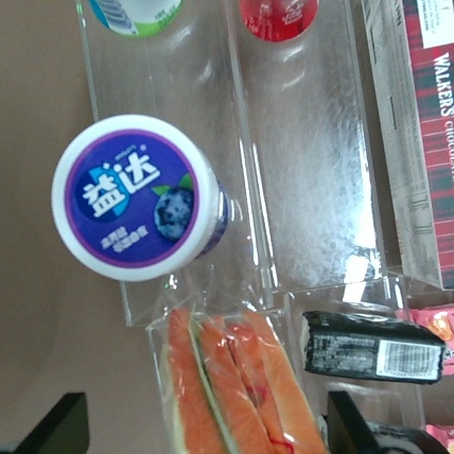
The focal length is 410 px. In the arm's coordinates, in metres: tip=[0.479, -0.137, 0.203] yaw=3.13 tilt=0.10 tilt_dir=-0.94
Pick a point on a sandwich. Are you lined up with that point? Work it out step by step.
Sandwich: at (243, 409)
Going straight down, the gripper lands at: (211, 395)
Offset right in the picture ≈ 0.013 m
Offset up in the picture ≈ 0.000 m
Picture right, in the arm's axes = (cos(yaw), sin(yaw)) = (cos(3.13), sin(3.13)) = (-1.000, 0.012)
Picture up, in the arm's axes = (-sin(yaw), cos(yaw)) = (-0.012, -1.000)
Move = offset right × picture right + offset up × picture up = 0.013 × (-1.000, 0.012) + 0.000 × (-0.012, -1.000) = (-0.013, 0.000) m
New position = tip + move = (0.479, -0.137) + (-0.013, 0.000) = (0.466, -0.137) m
Distance to move = √((-0.013)² + 0.000²) = 0.013 m
Lined up (within 0.02 m)? 0.013 < 0.02, so yes
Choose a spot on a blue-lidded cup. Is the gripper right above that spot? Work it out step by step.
Blue-lidded cup: at (135, 197)
Going straight down, the gripper lands at: (211, 395)
Offset right in the picture ≈ -0.020 m
Offset up in the picture ≈ 0.074 m
Picture right, in the arm's axes = (cos(yaw), sin(yaw)) = (cos(3.13), sin(3.13)) = (-1.000, 0.012)
Picture up, in the arm's axes = (-sin(yaw), cos(yaw)) = (-0.012, -1.000)
Move = offset right × picture right + offset up × picture up = -0.020 × (-1.000, 0.012) + 0.074 × (-0.012, -1.000) = (0.019, -0.074) m
New position = tip + move = (0.479, -0.137) + (0.019, -0.074) = (0.498, -0.211) m
Distance to move = √(0.019² + (-0.074)²) = 0.076 m
Lined up (within 0.02 m)? 0.076 ≥ 0.02, so no
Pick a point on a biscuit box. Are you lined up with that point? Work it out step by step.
Biscuit box: at (435, 127)
Going straight down, the gripper lands at: (211, 395)
Offset right in the picture ≈ 0.125 m
Offset up in the picture ≈ 0.123 m
Picture right, in the arm's axes = (cos(yaw), sin(yaw)) = (cos(3.13), sin(3.13)) = (-1.000, 0.012)
Picture up, in the arm's axes = (-sin(yaw), cos(yaw)) = (-0.012, -1.000)
Move = offset right × picture right + offset up × picture up = 0.125 × (-1.000, 0.012) + 0.123 × (-0.012, -1.000) = (-0.126, -0.121) m
New position = tip + move = (0.479, -0.137) + (-0.126, -0.121) = (0.353, -0.258) m
Distance to move = √((-0.126)² + (-0.121)²) = 0.175 m
Lined up (within 0.02 m)? 0.175 ≥ 0.02, so no
